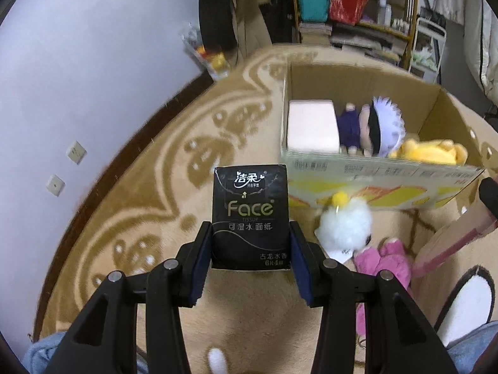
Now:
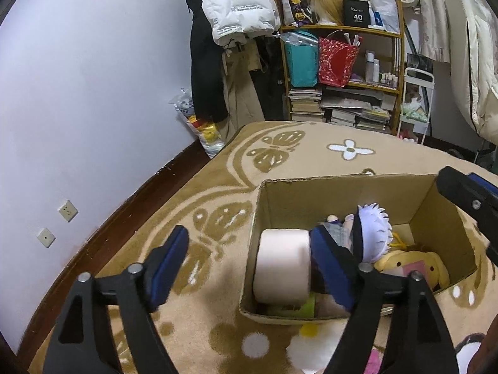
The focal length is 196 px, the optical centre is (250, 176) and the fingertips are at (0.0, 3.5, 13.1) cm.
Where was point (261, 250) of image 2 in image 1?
[290, 114]
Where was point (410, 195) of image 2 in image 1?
[418, 101]
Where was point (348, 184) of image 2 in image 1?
[364, 75]
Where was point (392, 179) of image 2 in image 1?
[403, 79]
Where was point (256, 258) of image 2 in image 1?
[287, 119]
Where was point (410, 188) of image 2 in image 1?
[418, 92]
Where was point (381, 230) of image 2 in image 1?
[396, 123]
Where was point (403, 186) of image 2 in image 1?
[412, 90]
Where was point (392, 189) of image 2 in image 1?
[403, 91]
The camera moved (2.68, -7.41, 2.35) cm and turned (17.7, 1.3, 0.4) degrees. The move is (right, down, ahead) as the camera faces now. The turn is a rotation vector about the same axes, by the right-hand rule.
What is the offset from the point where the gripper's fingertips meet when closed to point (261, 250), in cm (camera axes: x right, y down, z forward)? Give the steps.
In image 1: (290, 114)
Lens distortion: too large to triangulate
Depth by eye ≈ 18.3 cm
Right of the camera ≈ 1.1 cm
Down from the camera ≈ 7.3 cm
From the fingertips = (right, down, depth) - fingertips = (1.1, 7.3, 18.3) - (0.0, 3.5, 13.1) = (1.1, 3.8, 5.2) cm
Between the fingers? no
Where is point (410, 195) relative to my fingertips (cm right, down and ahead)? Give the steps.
In image 1: (418, 101)
Lens distortion: too large to triangulate
Depth by eye ≈ 19.9 cm
Right of the camera ≈ 21.7 cm
Down from the camera ≈ 2.6 cm
From the fingertips = (right, down, depth) - fingertips = (21.7, 2.6, 19.9) - (0.0, 3.5, 13.1) = (21.7, -0.9, 6.8) cm
Between the fingers? no
